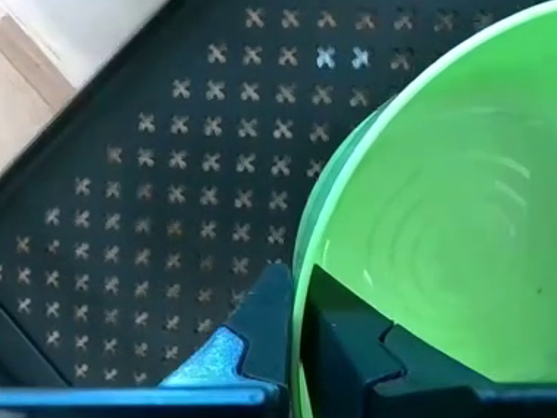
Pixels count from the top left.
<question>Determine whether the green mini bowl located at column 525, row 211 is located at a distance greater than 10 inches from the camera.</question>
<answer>no</answer>
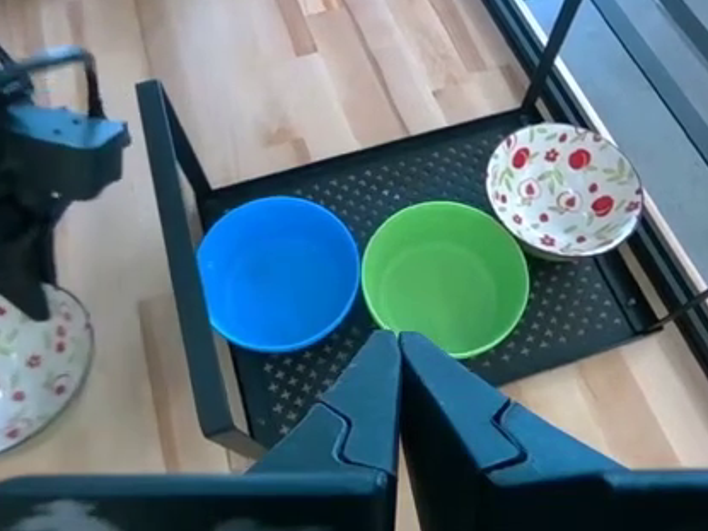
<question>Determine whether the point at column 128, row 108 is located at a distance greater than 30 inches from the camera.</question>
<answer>no</answer>
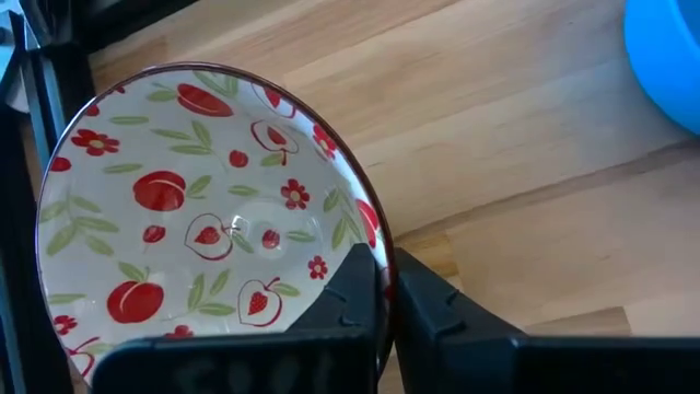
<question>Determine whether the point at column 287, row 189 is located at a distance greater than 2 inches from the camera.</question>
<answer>yes</answer>
